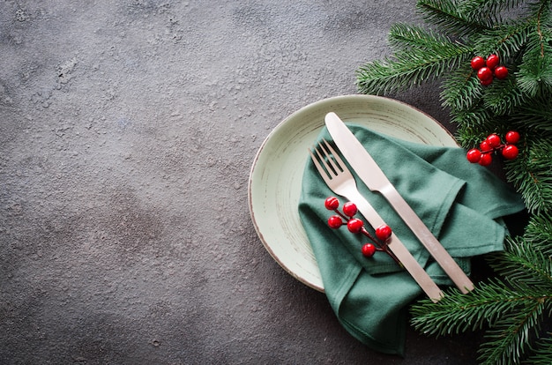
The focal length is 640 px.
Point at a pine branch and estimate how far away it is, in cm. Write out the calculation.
Position in the image: (412, 63)
Endpoints: (357, 84), (461, 44)
Size in pixels = √((461 − 357)² + (84 − 44)²) = 111 px
Physical size ≈ 11.2 cm
Depth = focal length × physical size / size in pixels = 640 × 11.2 / 111 = 64.6 cm
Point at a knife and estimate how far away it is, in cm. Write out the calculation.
Position in the image: (392, 197)
Endpoints: (325, 116), (470, 289)
Size in pixels = √((470 − 325)² + (289 − 116)²) = 226 px
Physical size ≈ 22.8 cm
Depth = focal length × physical size / size in pixels = 640 × 22.8 / 226 = 64.6 cm
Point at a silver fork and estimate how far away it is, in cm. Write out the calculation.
Position in the image: (369, 212)
Endpoints: (316, 148), (439, 298)
Size in pixels = √((439 − 316)² + (298 − 148)²) = 194 px
Physical size ≈ 19.8 cm
Depth = focal length × physical size / size in pixels = 640 × 19.8 / 194 = 65.3 cm
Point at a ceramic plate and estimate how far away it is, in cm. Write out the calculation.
Position in the image: (294, 159)
Endpoints: (257, 231), (391, 99)
Size in pixels = √((391 − 257)² + (231 − 99)²) = 188 px
Physical size ≈ 20.1 cm
Depth = focal length × physical size / size in pixels = 640 × 20.1 / 188 = 68.4 cm
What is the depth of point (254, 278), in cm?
71.6
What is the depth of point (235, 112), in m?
0.750
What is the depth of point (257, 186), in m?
0.680
